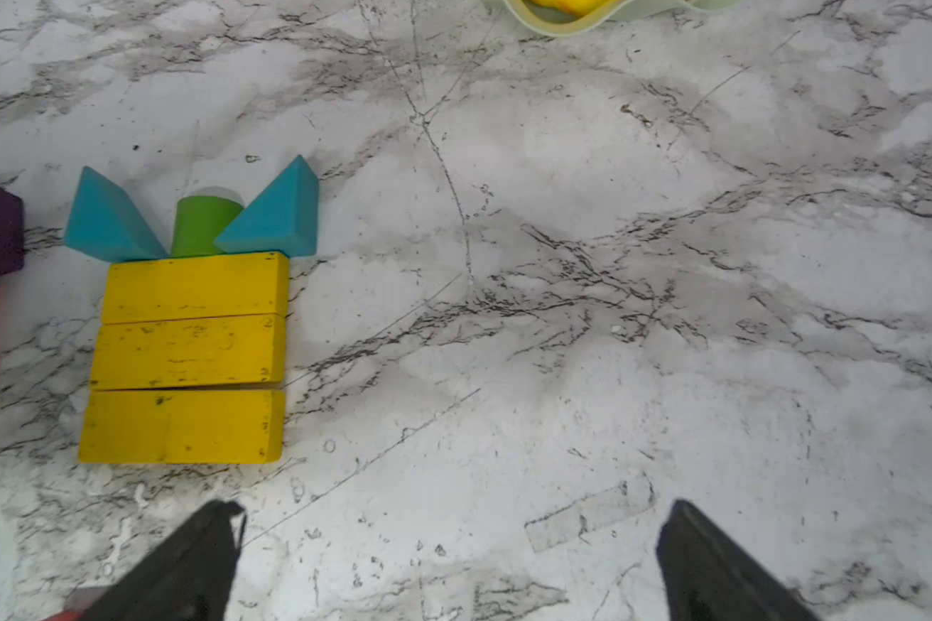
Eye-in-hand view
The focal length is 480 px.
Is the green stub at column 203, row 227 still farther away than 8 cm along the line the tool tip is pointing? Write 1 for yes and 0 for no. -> 1
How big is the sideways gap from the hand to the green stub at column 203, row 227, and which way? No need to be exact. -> It's 13 cm to the left.
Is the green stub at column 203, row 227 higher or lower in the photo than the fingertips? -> In the photo, the green stub at column 203, row 227 appears higher than the fingertips.
